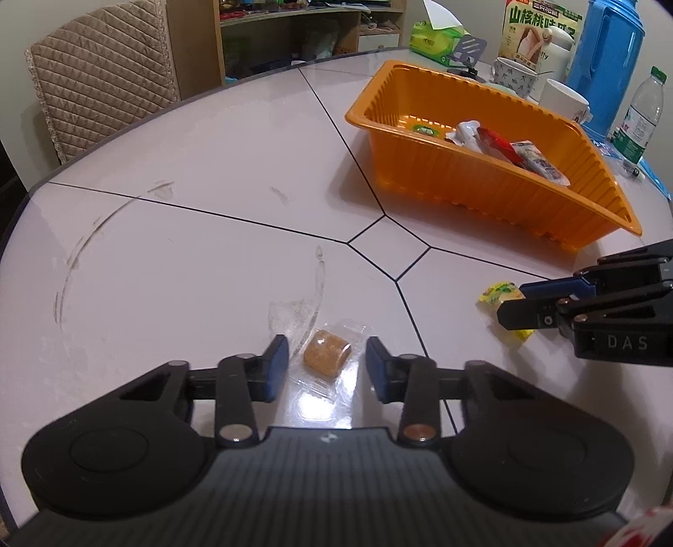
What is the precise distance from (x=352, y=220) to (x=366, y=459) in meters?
0.202

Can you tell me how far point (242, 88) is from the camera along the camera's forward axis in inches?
15.96

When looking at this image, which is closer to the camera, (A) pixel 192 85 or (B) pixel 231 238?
(B) pixel 231 238

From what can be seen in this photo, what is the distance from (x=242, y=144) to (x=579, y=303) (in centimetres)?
32.0

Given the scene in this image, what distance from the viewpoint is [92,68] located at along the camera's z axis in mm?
567

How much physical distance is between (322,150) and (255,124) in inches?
3.85

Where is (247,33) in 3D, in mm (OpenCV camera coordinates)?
(-342, -987, 1028)

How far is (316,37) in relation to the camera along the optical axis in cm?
106.0

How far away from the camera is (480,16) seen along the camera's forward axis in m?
0.844

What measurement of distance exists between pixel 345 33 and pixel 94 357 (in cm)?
131.0

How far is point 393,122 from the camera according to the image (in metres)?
0.318

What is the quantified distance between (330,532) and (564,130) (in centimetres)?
45.3

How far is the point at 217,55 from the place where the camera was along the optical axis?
70.6 centimetres

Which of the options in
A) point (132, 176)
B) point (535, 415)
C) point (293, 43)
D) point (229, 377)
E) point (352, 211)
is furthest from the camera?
point (293, 43)

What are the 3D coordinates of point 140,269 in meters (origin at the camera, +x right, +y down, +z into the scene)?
(-0.140, 0.002, 0.204)

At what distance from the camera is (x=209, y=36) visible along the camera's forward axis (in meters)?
0.674

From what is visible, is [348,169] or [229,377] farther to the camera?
[348,169]

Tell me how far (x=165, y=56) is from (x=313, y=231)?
2.999 feet

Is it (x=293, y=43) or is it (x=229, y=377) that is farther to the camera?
(x=293, y=43)

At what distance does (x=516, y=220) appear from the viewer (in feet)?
0.783

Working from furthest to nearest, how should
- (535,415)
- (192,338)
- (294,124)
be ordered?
(294,124), (192,338), (535,415)

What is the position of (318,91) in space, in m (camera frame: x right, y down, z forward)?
(-0.015, -0.249, 0.399)

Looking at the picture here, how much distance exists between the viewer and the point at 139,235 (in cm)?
22.4
